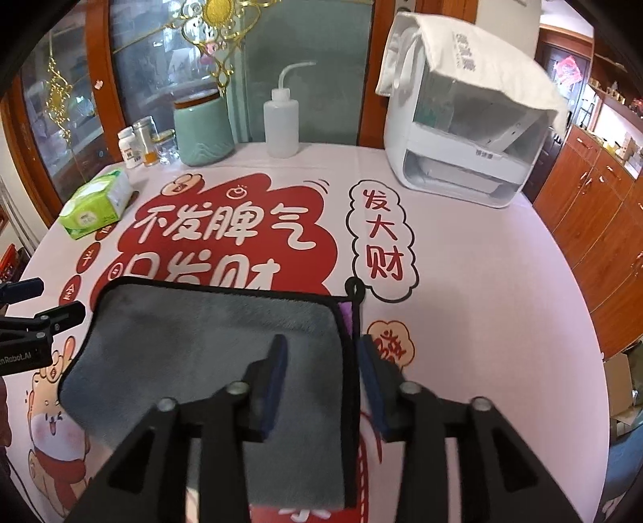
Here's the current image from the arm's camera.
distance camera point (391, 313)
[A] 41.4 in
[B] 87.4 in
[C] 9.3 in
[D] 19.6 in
C
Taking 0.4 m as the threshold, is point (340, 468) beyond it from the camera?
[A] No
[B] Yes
A
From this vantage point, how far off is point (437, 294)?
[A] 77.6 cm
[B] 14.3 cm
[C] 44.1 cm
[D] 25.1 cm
D
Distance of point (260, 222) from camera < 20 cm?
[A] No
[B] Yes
A
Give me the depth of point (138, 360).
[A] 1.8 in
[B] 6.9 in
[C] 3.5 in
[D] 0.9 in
B
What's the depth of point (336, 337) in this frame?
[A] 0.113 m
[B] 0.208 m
B
